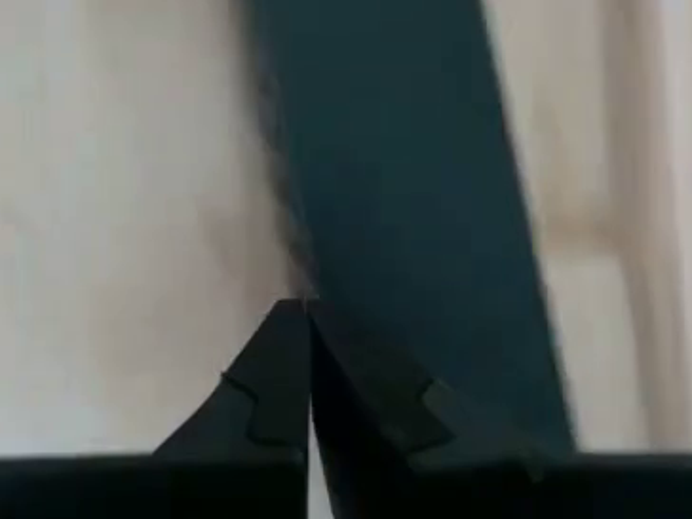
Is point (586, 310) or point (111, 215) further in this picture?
point (586, 310)

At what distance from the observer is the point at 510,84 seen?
0.19 meters

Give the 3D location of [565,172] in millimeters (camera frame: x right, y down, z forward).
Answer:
(64, -26, 192)

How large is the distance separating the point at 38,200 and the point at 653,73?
0.18 meters

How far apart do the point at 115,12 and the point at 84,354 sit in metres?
0.10

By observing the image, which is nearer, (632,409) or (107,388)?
(107,388)

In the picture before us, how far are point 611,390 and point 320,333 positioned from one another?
0.14 meters

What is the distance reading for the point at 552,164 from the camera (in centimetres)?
19.1

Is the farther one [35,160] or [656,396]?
[656,396]

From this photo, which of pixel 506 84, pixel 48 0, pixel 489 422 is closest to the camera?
pixel 489 422

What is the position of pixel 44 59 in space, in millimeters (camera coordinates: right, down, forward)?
(-85, -57, 162)

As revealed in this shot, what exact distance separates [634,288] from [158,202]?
5.61 inches

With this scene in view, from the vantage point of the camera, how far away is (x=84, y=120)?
16.5 cm

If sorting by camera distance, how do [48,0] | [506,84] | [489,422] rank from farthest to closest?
[506,84] → [48,0] → [489,422]

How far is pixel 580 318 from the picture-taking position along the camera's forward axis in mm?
194

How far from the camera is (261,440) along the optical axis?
6.1 cm

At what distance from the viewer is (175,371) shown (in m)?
0.17

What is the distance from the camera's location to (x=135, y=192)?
0.17 metres

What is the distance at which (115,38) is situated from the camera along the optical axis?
0.17 meters

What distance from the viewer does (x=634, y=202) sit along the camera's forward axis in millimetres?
196

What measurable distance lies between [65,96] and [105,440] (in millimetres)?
98

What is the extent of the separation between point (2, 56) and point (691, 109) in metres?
0.20

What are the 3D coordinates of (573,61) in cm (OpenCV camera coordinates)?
(6.7, -5.9, 19.1)
